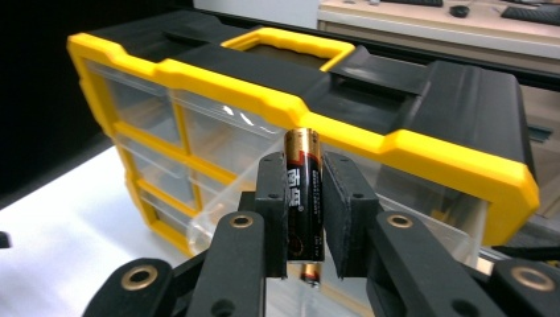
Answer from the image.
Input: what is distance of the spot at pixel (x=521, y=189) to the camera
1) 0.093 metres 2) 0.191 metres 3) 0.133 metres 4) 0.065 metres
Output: 3) 0.133 metres
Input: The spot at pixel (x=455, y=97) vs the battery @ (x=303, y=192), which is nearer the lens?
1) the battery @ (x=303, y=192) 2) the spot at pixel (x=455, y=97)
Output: 1) the battery @ (x=303, y=192)
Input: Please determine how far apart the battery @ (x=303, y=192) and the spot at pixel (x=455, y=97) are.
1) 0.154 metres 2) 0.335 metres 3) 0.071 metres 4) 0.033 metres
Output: 1) 0.154 metres
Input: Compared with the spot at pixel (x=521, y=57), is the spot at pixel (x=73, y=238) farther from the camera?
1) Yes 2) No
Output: 2) No
